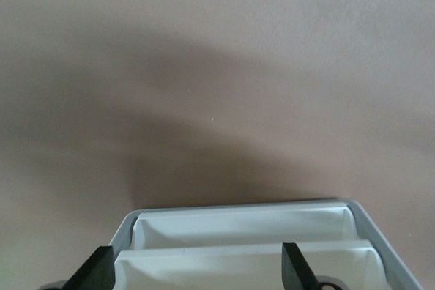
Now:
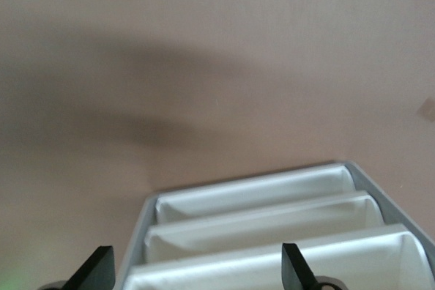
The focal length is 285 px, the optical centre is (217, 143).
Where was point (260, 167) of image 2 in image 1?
[253, 194]
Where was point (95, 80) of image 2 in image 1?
[82, 79]
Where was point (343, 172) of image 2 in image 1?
[344, 212]
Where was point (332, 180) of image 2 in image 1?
[332, 220]
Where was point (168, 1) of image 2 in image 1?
[170, 3]
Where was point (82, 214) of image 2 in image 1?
[56, 221]
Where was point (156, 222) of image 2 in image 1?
[130, 243]
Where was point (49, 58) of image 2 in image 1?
[35, 50]
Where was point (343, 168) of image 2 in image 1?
[345, 207]
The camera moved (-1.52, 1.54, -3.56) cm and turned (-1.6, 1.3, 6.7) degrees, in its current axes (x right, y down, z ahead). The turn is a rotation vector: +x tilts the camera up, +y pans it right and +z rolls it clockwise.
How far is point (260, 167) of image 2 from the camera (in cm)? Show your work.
Match in image 1: (253, 194)
Lens distortion: small
Corrected for the turn = (253, 194) rotated by (1.6, -1.3, -6.7) degrees = (252, 182)
Shift in y = 182 - 167 = 15 px
Pixels from centre = 182 - 143 = 39 px
Depth = (focal length * move down - pixels from centre * move ahead) / shift = (285 * 1.54 - 39 * (-3.56)) / 15 = (438.9 - (-138.84)) / 15 = 577.74 / 15 = 38.5 cm
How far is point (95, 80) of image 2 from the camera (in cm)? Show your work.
Match in image 1: (82, 79)
Lens distortion: small
Corrected for the turn = (82, 79) rotated by (1.6, -1.3, -6.7) degrees = (66, 87)
Shift in x = 66 - 95 = -29 px
Pixels from centre = 66 - 217 = -151 px
Depth = (focal length * move right - pixels from centre * move ahead) / shift = (285 * (-1.52) - (-151) * (-3.56)) / (-29) = (-433.2 - 537.56) / (-29) = -970.76 / (-29) = 33.5 cm
